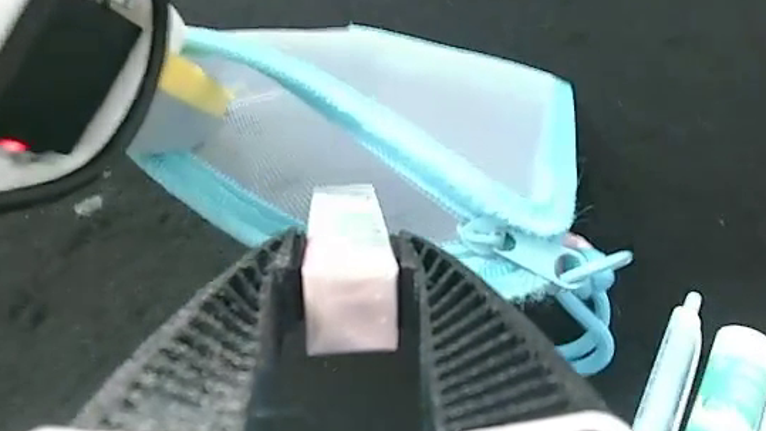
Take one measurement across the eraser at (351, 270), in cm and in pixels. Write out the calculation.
True span ≈ 1.8 cm
Edge pixels: (301, 270), (398, 270)
Span in the image = 398 - 301 = 97 px
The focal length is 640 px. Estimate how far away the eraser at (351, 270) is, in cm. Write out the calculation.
Depth = focal length × true span / span in the image = 640 × 1.8 / 97 = 11.9 cm
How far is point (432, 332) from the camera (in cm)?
10.2
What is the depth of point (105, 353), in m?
0.242
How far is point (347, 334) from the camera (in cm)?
12.3
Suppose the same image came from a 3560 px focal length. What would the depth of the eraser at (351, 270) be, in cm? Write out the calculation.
Depth = focal length × true span / span in the image = 3560 × 1.8 / 97 = 66.1 cm
